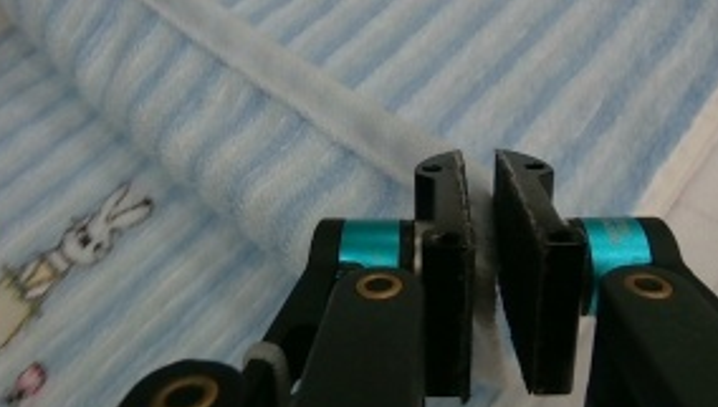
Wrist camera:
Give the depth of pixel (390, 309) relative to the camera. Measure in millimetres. Roughly 65 mm.
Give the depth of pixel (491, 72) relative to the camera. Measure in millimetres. Roughly 181 mm.
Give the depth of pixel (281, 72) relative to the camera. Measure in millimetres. Roughly 155 mm.
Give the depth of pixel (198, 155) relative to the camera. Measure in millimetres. Roughly 164 mm.
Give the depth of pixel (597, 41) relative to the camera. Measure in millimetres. Roughly 179 mm.
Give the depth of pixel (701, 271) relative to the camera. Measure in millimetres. Roughly 130 mm.
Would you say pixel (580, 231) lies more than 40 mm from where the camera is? Yes.
